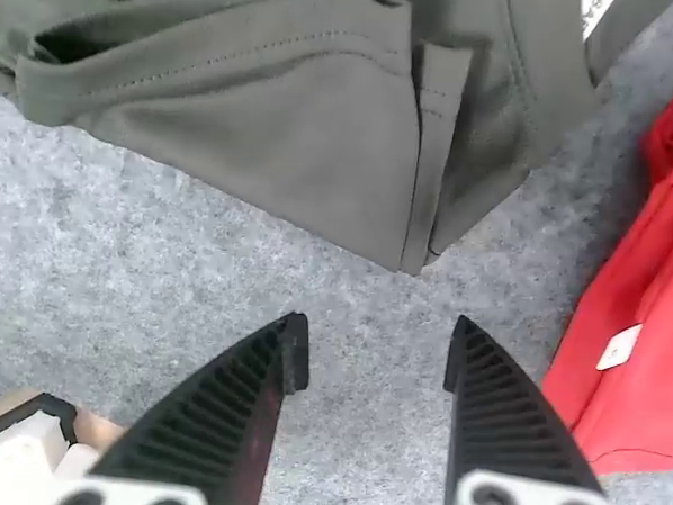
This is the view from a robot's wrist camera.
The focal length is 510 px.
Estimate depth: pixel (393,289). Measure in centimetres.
20.5
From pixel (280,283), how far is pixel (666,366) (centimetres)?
14.5
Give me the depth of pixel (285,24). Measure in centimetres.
15.9
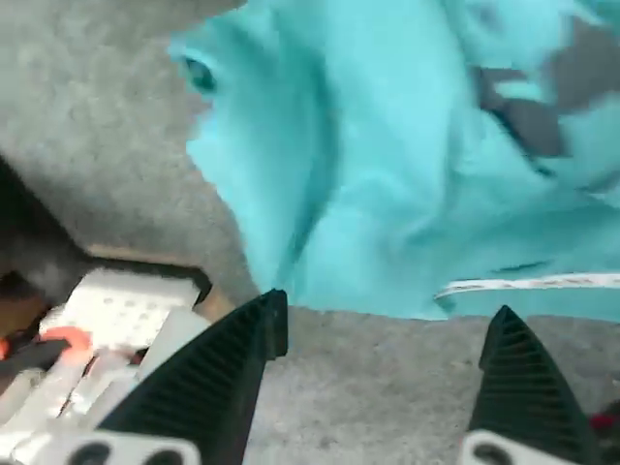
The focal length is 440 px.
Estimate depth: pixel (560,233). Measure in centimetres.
19.1
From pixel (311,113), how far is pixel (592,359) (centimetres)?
19.4
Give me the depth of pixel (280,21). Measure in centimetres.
15.6
